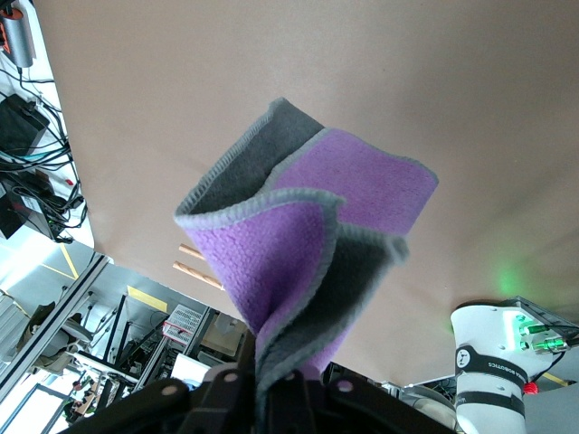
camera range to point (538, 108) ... 42.7 centimetres
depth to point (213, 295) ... 122.8 centimetres
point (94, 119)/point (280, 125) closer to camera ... point (280, 125)
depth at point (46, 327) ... 118.7 centimetres
